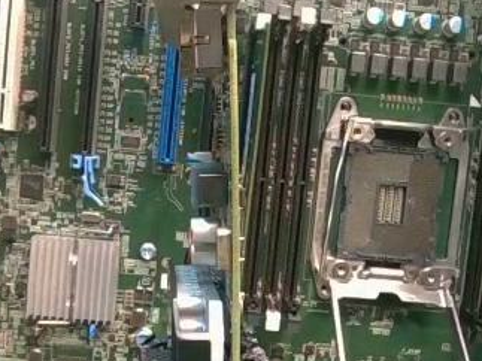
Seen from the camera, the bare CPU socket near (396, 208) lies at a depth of 0.300 metres.
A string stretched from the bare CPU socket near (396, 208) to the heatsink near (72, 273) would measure 0.168 metres.
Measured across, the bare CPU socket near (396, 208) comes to 0.049 metres.
